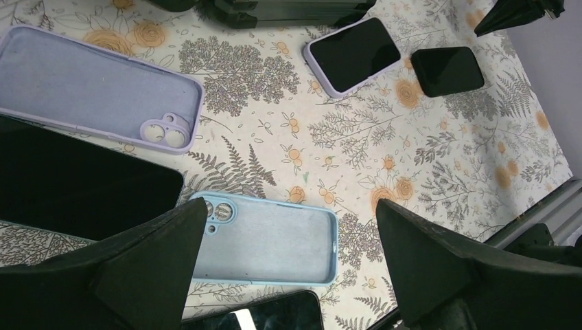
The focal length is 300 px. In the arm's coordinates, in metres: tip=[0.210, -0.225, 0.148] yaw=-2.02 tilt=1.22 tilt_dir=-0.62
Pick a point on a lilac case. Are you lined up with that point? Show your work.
Lilac case: pixel (77, 87)
Where the gripper would land if it went straight down: (224, 230)
Offset right in the image ≈ -0.130 m
Offset up in the image ≈ 0.108 m
Image right, in the arm's axes = (cos(yaw), sin(yaw)) = (cos(-2.02), sin(-2.02)) = (-0.434, -0.901)
Image up, in the arm's axes = (-sin(yaw), cos(yaw)) = (0.901, -0.434)
Move = offset right × image right + offset up × image up = -0.130 × (-0.434, -0.901) + 0.108 × (0.901, -0.434) = (0.154, 0.070) m
Target = tip + move = (0.210, -0.225) + (0.154, 0.070) = (0.364, -0.155) m
Distance to move = √(0.154² + 0.070²) = 0.169 m
Lined up (within 0.02 m)? 0.169 ≥ 0.02, so no
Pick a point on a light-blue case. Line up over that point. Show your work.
Light-blue case: pixel (270, 240)
Where the gripper would land if it went straight down: (224, 230)
Offset right in the image ≈ 0.044 m
Offset up in the image ≈ -0.008 m
Image right, in the arm's axes = (cos(yaw), sin(yaw)) = (cos(-2.02), sin(-2.02)) = (-0.434, -0.901)
Image up, in the arm's axes = (-sin(yaw), cos(yaw)) = (0.901, -0.434)
Move = offset right × image right + offset up × image up = 0.044 × (-0.434, -0.901) + (-0.008) × (0.901, -0.434) = (-0.026, -0.036) m
Target = tip + move = (0.210, -0.225) + (-0.026, -0.036) = (0.184, -0.261) m
Distance to move = √((-0.026)² + (-0.036)²) = 0.044 m
Already lined up (within 0.02 m)? 0.044 ≥ 0.02, so no
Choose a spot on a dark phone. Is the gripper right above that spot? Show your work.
Dark phone: pixel (447, 70)
Where the gripper would land if it went straight down: (224, 230)
Offset right in the image ≈ 0.330 m
Offset up in the image ≈ 0.260 m
Image right, in the arm's axes = (cos(yaw), sin(yaw)) = (cos(-2.02), sin(-2.02)) = (-0.434, -0.901)
Image up, in the arm's axes = (-sin(yaw), cos(yaw)) = (0.901, -0.434)
Move = offset right × image right + offset up × image up = 0.330 × (-0.434, -0.901) + 0.260 × (0.901, -0.434) = (0.091, -0.410) m
Target = tip + move = (0.210, -0.225) + (0.091, -0.410) = (0.301, -0.635) m
Distance to move = √(0.091² + (-0.410)²) = 0.420 m
Lined up (within 0.02 m)? 0.420 ≥ 0.02, so no
